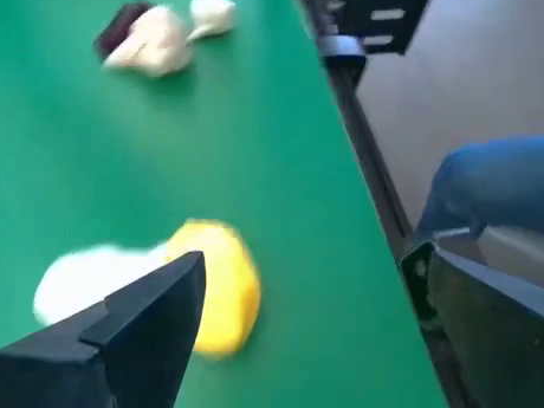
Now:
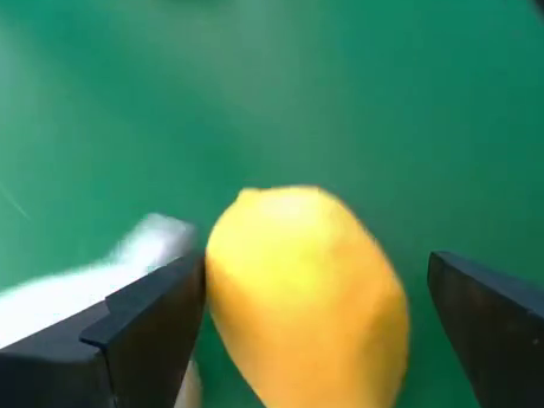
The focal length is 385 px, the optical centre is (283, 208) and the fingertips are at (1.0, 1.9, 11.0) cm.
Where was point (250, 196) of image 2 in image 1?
[191, 224]
